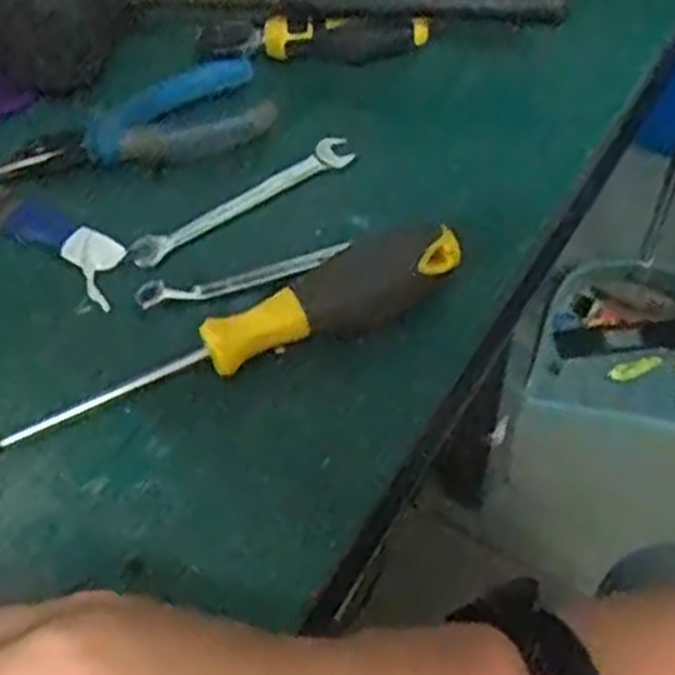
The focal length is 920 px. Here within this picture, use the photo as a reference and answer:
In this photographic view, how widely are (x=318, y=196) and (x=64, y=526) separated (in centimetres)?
19.0

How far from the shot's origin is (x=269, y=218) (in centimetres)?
42.5

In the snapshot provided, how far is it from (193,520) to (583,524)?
1155 mm

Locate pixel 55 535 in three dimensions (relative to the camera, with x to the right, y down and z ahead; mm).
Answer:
(-103, 72, 335)

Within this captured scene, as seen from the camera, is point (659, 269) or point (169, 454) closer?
point (169, 454)

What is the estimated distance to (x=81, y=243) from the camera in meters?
0.41

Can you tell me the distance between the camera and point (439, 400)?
1.318 feet

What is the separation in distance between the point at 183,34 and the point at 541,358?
37.58 inches

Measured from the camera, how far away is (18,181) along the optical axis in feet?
1.44

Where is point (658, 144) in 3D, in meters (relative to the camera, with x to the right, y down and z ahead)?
(0.544, -0.328, 1.552)

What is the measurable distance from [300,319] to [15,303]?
0.13 metres

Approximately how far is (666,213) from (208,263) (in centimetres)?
108.6

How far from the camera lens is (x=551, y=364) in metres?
1.35

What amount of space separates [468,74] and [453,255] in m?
0.16

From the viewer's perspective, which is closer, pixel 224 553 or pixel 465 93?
pixel 224 553

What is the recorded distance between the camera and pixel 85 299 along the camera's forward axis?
399mm

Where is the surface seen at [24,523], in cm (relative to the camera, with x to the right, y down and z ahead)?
(-11.5, 6.8, 33.8)

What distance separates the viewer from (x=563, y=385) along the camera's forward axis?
4.373 feet

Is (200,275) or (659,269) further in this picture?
(659,269)

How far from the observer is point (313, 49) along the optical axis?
1.628 ft

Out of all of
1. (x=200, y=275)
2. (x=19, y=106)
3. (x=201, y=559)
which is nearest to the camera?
(x=201, y=559)

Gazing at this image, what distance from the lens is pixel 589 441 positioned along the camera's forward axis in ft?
4.41

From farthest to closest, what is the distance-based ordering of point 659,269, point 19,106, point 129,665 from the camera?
1. point 659,269
2. point 19,106
3. point 129,665
